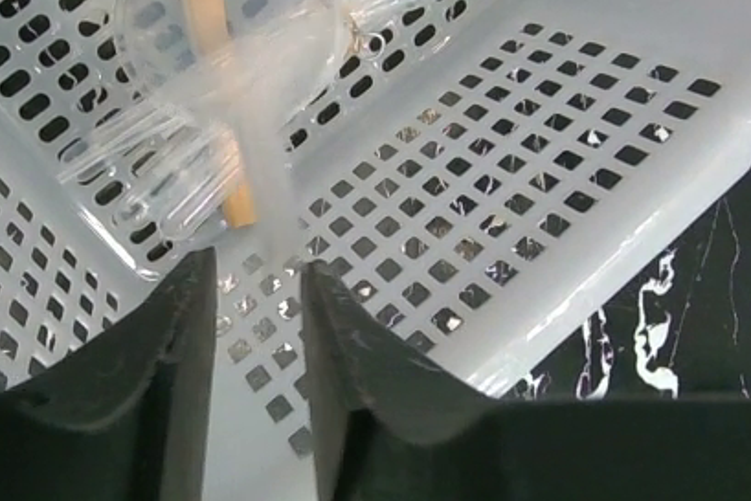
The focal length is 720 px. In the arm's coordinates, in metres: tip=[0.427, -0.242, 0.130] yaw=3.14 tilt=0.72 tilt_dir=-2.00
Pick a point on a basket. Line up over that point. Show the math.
Basket: at (654, 171)
Going straight down, the gripper lands at: (160, 171)
Gap right in the picture: about 0.121 m
Gap up in the picture: about 0.011 m
Picture right, in the arm's axes = (cos(yaw), sin(yaw)) = (cos(3.14), sin(3.14)) = (-1.000, 0.002)
Picture up, in the arm's axes = (-sin(yaw), cos(yaw)) = (-0.002, -1.000)
Move = gap right * picture right + gap up * picture up = 0.121 * (-1.000, 0.002) + 0.011 * (-0.002, -1.000) = (-0.121, -0.011) m
Target = tip + move = (0.427, -0.242) + (-0.121, -0.011) = (0.306, -0.253) m
Length of the move = sqrt((-0.121)^2 + (-0.011)^2) = 0.121 m
Lined up already (within 0.02 m)? 0.121 >= 0.02, so no
